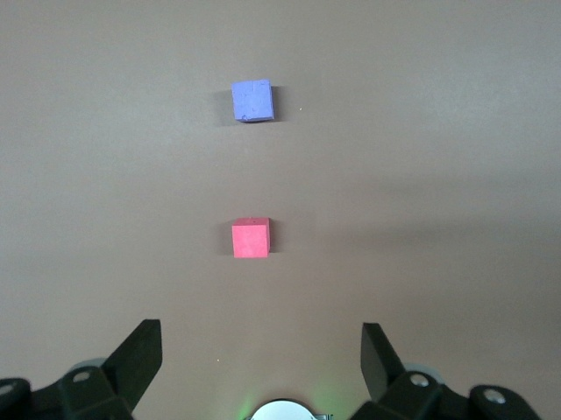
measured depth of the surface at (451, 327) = 68.1 centimeters.
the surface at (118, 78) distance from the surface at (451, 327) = 79.7 centimeters.
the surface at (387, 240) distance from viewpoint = 64.9 centimeters.
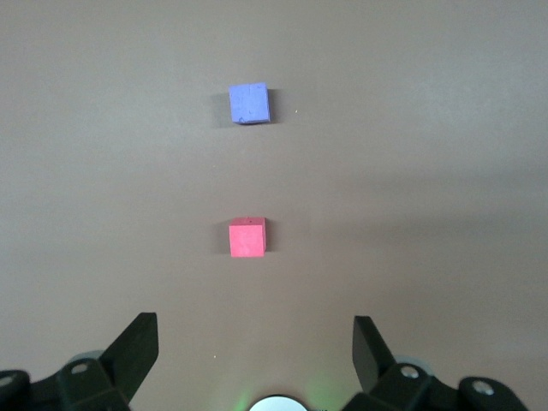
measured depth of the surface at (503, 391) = 9.5 centimeters.
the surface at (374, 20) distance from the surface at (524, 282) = 58.0 centimeters.
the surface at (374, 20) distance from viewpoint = 57.2 centimeters.
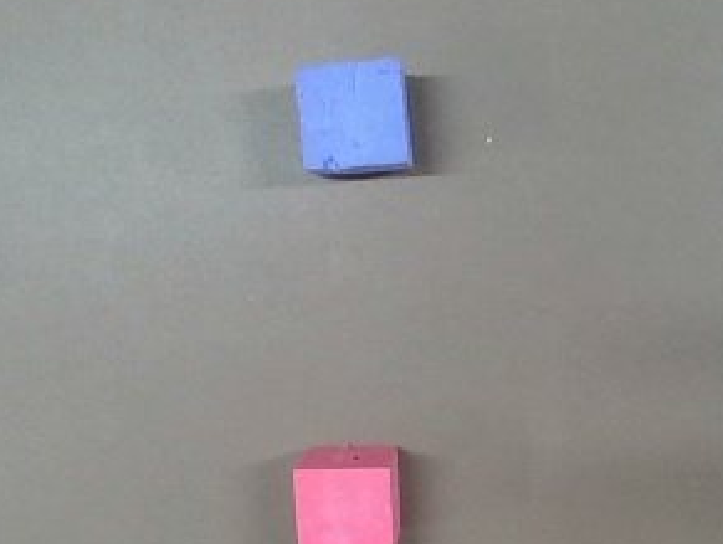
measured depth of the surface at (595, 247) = 62.0 centimeters.
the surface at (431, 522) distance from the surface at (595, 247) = 21.4 centimeters.
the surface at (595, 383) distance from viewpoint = 62.3 centimeters.
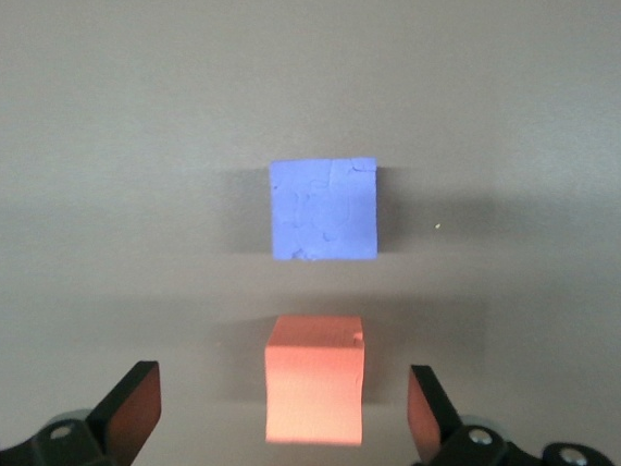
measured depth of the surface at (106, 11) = 29.7 centimeters.
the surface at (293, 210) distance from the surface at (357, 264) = 8.4 centimeters.
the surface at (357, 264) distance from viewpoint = 30.7 centimeters.
